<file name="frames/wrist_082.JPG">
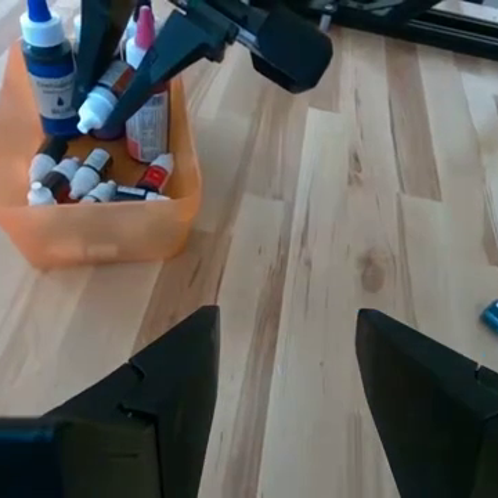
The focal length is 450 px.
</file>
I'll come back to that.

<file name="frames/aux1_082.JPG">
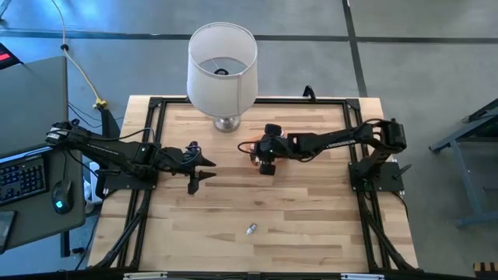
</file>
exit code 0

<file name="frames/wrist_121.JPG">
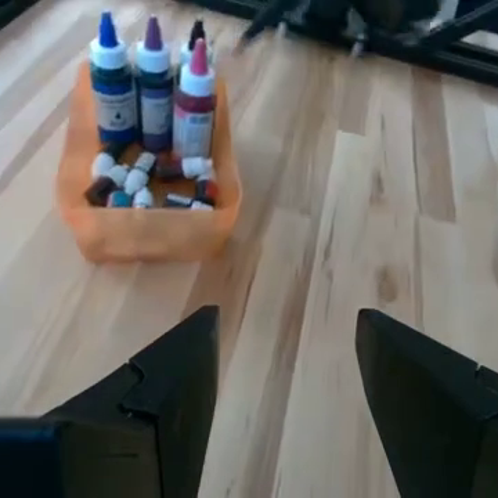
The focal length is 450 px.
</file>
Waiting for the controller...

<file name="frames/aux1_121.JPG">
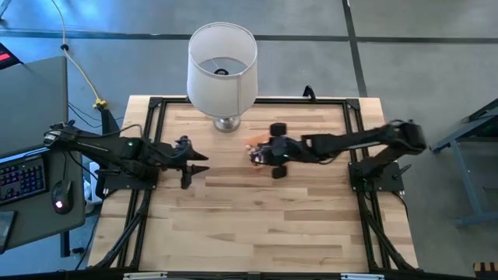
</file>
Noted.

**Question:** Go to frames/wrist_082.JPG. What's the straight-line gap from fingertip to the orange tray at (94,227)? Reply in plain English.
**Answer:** 19.7cm, roughly.

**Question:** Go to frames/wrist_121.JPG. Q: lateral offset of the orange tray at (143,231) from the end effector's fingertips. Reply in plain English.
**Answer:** Maybe 9.0cm to the left.

